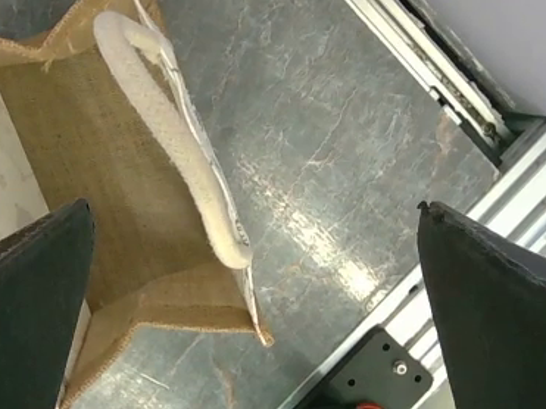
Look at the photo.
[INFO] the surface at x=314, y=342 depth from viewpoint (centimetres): 47.8
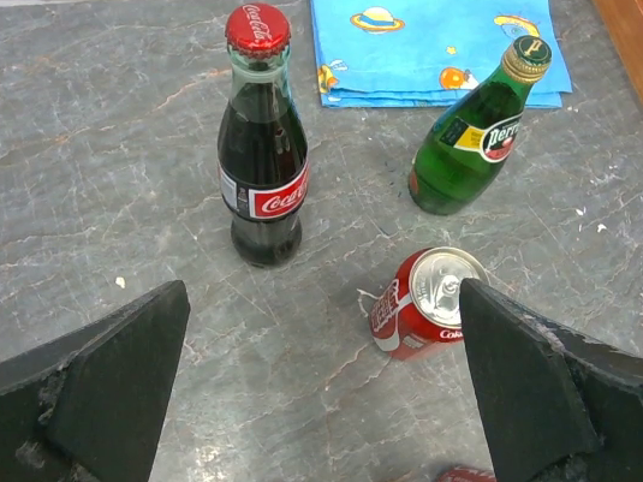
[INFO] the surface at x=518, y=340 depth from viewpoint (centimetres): 10.0
